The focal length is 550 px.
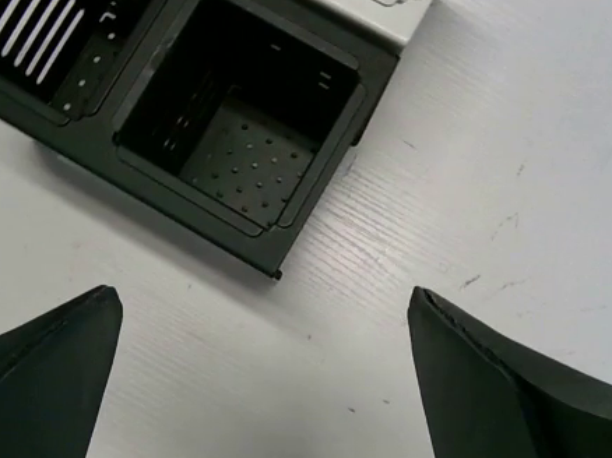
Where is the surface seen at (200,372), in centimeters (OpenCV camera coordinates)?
(-6.6, 8.9, 33.8)

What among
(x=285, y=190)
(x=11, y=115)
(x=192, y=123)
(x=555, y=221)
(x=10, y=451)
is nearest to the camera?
(x=10, y=451)

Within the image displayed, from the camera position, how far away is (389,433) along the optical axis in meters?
0.337

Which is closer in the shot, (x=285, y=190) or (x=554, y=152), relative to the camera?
(x=285, y=190)

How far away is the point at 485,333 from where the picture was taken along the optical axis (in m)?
0.110

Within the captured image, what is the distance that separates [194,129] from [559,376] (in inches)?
10.30

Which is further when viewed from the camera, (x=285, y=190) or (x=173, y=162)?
(x=285, y=190)

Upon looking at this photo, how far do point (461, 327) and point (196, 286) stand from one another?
25.1cm

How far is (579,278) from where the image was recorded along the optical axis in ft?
1.155

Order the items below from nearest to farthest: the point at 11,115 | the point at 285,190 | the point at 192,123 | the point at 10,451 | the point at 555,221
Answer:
1. the point at 10,451
2. the point at 11,115
3. the point at 192,123
4. the point at 285,190
5. the point at 555,221

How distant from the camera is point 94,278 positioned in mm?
342

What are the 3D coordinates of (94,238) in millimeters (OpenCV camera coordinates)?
(-135, 6, 345)

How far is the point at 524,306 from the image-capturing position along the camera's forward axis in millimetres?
349

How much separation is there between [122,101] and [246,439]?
217 millimetres

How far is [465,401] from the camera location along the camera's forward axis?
10.5 cm

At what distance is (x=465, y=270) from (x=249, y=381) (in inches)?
6.04

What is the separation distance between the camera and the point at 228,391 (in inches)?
13.26

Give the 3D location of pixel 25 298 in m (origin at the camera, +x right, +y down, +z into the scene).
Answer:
(-0.178, 0.044, 0.339)

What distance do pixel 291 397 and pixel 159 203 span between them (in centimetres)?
17.2

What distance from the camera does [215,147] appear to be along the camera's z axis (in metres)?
0.334

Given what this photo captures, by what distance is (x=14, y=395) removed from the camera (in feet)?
0.297

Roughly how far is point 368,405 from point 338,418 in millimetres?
20

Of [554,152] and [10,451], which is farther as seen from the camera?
[554,152]
